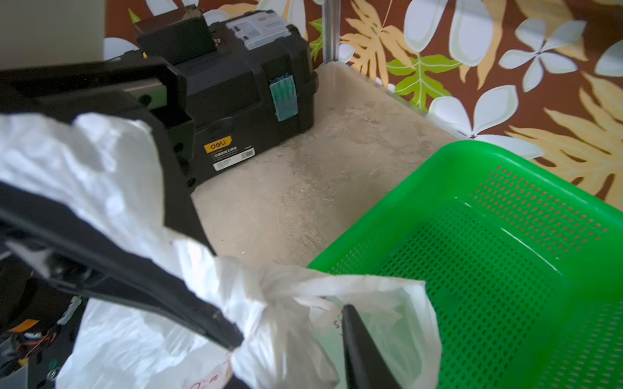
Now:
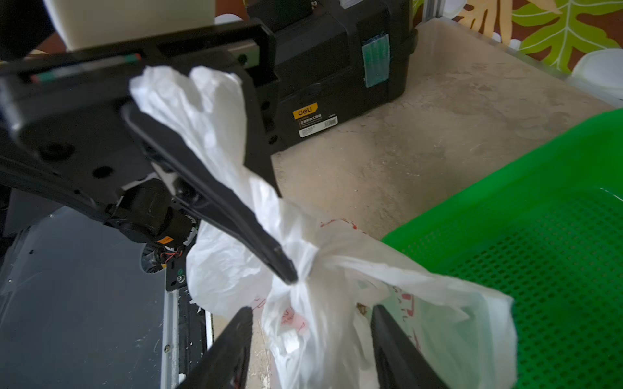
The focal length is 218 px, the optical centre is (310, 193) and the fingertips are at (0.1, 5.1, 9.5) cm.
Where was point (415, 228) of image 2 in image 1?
[338, 249]
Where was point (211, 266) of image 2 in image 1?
[105, 366]
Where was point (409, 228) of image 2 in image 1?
[332, 250]
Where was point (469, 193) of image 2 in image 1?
[375, 210]
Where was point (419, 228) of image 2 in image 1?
[341, 248]
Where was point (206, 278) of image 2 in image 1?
[97, 386]
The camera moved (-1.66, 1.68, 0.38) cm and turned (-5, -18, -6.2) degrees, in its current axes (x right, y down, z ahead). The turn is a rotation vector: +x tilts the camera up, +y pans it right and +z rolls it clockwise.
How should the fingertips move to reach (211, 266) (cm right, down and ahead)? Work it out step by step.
Same point in image 1: (105, 366)
Lens distortion: small, but non-square pixels can throw off triangulation
Estimated depth ≈ 13.5 cm
Right of the camera ≈ -6.1 cm
Down from the camera ≈ 4.2 cm
Offset = (right, down, depth) − fingertips = (-6.1, 4.2, 13.5) − (0.1, 5.1, 9.5) = (-6.2, -0.9, 4.0) cm
Is that point where the fingertips would close? no
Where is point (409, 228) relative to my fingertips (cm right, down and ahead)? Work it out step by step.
Same point in image 1: (332, 250)
Lens distortion: small, but non-square pixels can throw off triangulation
Estimated depth ≈ 24.0 cm
Right of the camera ≈ 10.9 cm
Down from the camera ≈ 3.6 cm
Offset = (right, down, depth) − fingertips = (10.9, 3.6, 24.0) − (0.1, 5.1, 9.5) = (10.8, -1.5, 14.5) cm
Is that point where the fingertips would close? no
